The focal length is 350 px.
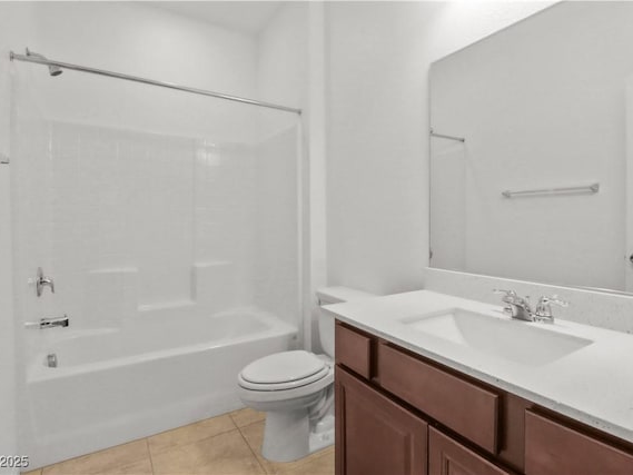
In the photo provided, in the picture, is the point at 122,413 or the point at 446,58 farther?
the point at 122,413

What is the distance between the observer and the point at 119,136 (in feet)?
8.24

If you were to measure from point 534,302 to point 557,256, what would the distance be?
0.17 m

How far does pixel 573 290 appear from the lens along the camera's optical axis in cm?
108

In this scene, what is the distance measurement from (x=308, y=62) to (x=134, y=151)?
1.42 m

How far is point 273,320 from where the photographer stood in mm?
2564

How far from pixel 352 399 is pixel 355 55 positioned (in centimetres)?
188

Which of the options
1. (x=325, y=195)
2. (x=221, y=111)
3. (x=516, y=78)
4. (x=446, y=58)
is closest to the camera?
(x=516, y=78)

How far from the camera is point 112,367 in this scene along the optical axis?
1772 millimetres

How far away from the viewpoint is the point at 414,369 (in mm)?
923

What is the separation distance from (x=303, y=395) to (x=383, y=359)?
71cm

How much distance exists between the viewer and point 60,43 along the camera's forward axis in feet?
7.71

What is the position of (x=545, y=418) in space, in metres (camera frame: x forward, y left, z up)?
(0.63, -0.42, -0.33)

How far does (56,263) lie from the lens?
2.29m

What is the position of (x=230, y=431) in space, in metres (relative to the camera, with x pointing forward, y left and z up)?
(1.92, 0.47, -1.06)

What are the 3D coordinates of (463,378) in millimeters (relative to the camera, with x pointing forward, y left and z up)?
(802, -342, -328)

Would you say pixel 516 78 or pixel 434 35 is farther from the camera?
pixel 434 35

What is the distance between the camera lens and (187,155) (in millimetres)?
2766

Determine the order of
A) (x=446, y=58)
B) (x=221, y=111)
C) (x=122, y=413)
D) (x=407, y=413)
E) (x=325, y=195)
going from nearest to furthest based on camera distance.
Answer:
(x=407, y=413) < (x=446, y=58) < (x=122, y=413) < (x=325, y=195) < (x=221, y=111)

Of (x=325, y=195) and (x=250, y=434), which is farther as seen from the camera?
(x=325, y=195)

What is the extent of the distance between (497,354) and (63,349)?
2.46 metres

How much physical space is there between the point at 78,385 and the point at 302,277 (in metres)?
1.35

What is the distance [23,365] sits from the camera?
1.59 meters
